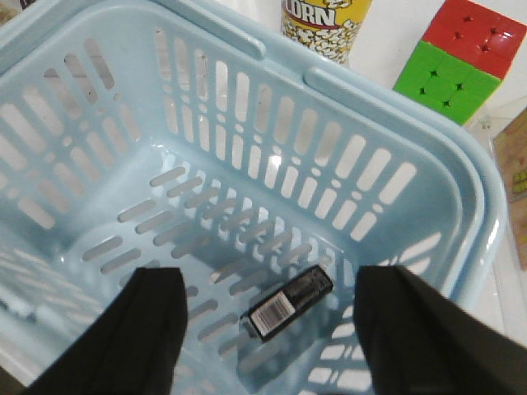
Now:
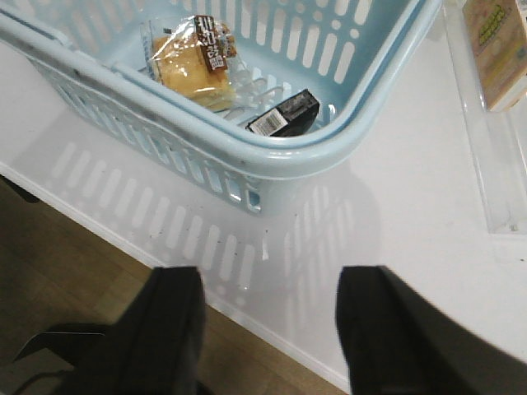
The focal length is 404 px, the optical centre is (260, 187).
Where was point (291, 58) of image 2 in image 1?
[303, 206]
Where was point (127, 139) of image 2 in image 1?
hidden
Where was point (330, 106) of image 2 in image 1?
[345, 261]
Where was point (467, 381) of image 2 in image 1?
on the gripper
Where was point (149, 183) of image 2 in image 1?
hidden
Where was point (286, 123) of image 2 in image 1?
[293, 310]
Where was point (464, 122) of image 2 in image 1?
[496, 283]
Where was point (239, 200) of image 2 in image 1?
out of view
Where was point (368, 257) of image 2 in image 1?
out of view
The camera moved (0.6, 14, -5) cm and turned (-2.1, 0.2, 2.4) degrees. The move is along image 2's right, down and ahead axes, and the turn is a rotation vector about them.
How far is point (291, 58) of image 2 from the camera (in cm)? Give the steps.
Match in image 1: (303, 206)
Lens distortion: small
Corrected for the turn = (303, 206) rotated by (2.1, -0.2, -2.4) degrees = (302, 189)
Disparity in y = 189 - 58 = 131 px
Pixels from centre = 189 - 187 = 2 px
Depth = (focal length · move down - pixels from centre · move ahead) / disparity = (404 · 14 - 2 · (-5)) / 131 = (5656 - (-10)) / 131 = 5666 / 131 = 43.3 cm
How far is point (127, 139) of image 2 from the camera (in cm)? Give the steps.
Match in image 1: hidden, so can't triangulate
Estimated depth ≈ 38.8 cm
